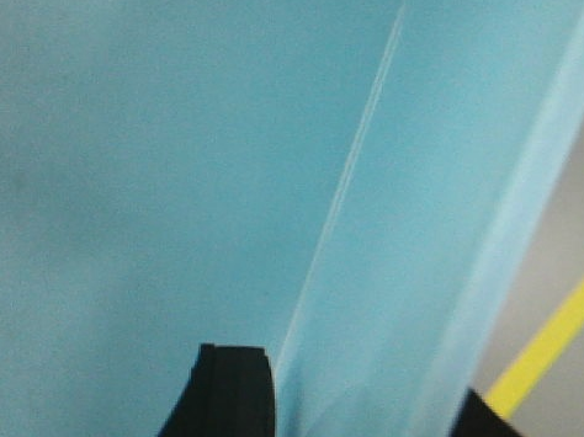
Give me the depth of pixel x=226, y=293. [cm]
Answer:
approx. 17.5 cm
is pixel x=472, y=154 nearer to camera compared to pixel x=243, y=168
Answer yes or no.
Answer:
yes
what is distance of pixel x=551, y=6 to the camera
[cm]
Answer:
approx. 7.9 cm
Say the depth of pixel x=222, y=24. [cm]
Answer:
approx. 16.2 cm
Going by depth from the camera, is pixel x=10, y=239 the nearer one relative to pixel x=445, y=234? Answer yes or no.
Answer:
no
